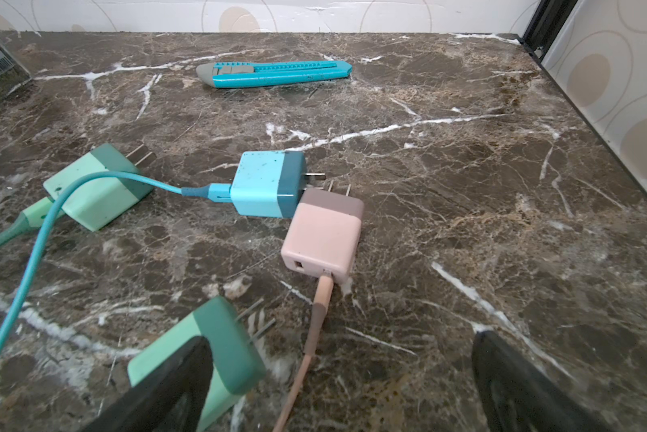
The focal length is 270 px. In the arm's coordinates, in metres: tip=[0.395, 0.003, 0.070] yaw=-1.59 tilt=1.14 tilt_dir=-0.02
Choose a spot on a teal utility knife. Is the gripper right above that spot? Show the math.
Teal utility knife: at (275, 72)
Where the gripper would land: (339, 373)
Gap right in the image ≈ -0.065 m
Gap up in the image ≈ 0.243 m
Image right, in the arm's axes = (cos(yaw), sin(yaw)) = (cos(-1.59), sin(-1.59)) = (-0.019, -1.000)
Image up, in the arm's axes = (-sin(yaw), cos(yaw)) = (1.000, -0.019)
Move = gap right * image right + gap up * image up = -0.065 * (-0.019, -1.000) + 0.243 * (1.000, -0.019) = (0.244, 0.060) m
Target = tip + move = (0.395, 0.003) + (0.244, 0.060) = (0.639, 0.063) m
Length of the move = sqrt(0.244^2 + 0.060^2) = 0.251 m
Lined up (within 0.02 m)? 0.251 >= 0.02, so no
